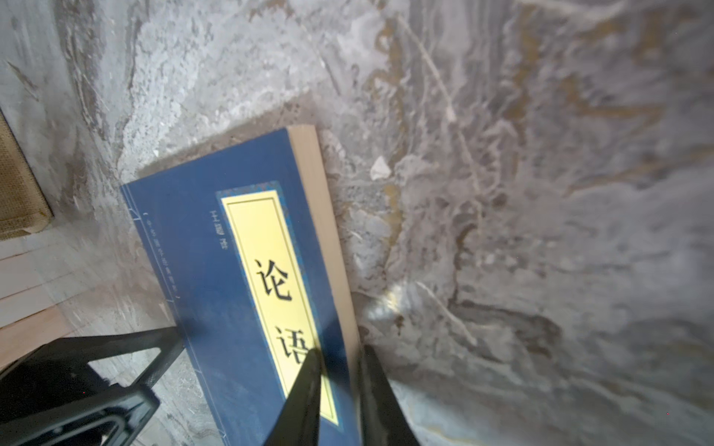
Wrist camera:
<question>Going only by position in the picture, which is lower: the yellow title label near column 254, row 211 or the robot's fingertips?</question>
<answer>the robot's fingertips</answer>
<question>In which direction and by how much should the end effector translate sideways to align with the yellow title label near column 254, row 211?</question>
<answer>0.031 meters to the left</answer>
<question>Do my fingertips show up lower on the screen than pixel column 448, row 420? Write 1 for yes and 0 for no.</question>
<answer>0</answer>
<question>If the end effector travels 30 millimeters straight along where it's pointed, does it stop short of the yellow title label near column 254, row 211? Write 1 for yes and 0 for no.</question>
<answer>0</answer>
